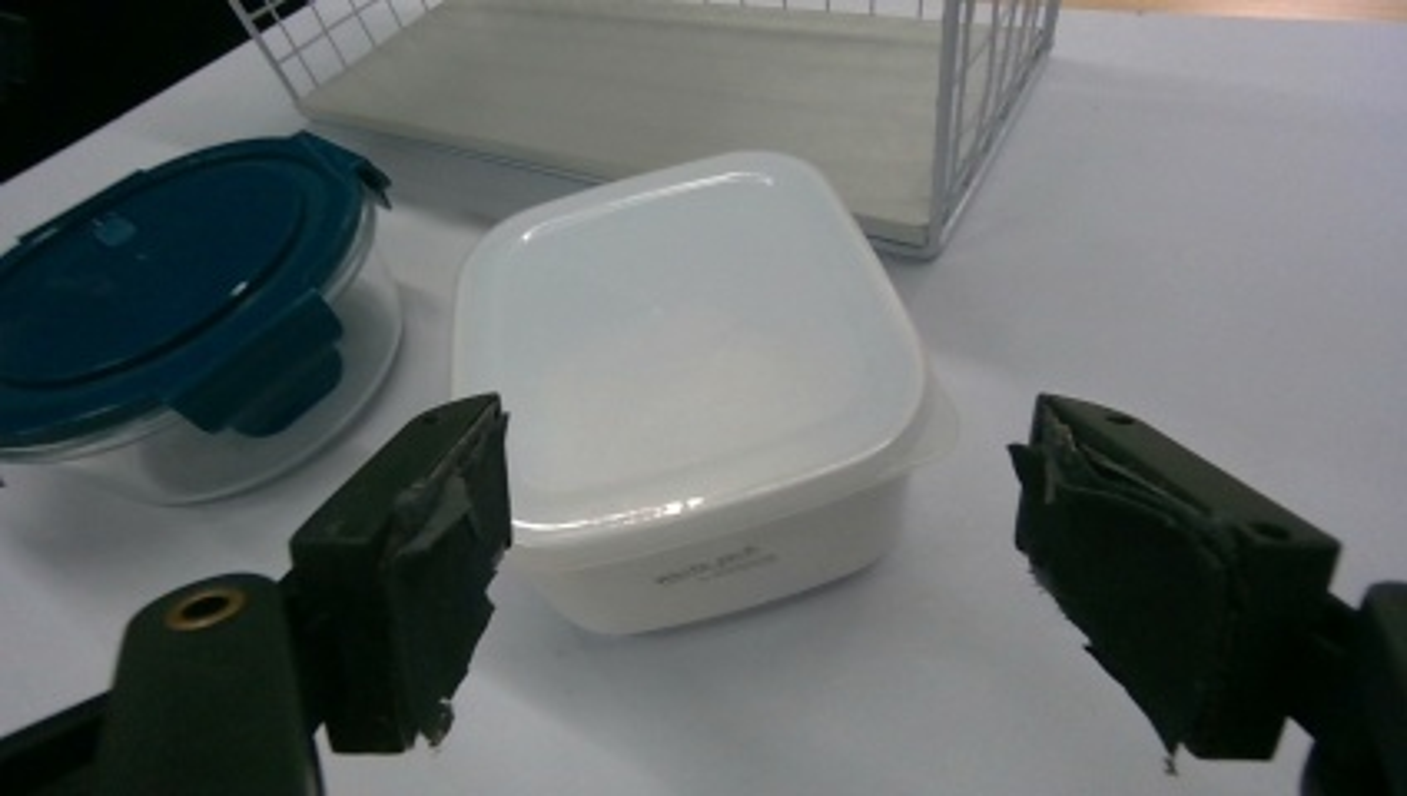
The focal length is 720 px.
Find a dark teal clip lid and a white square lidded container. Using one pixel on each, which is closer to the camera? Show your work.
Dark teal clip lid: pixel (157, 276), depth ≈ 23.8 cm
White square lidded container: pixel (698, 349), depth ≈ 17.6 cm
Depths: 17.6 < 23.8
Closer: white square lidded container
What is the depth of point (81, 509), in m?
0.27
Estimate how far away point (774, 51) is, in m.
0.36
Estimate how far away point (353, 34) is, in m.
0.52
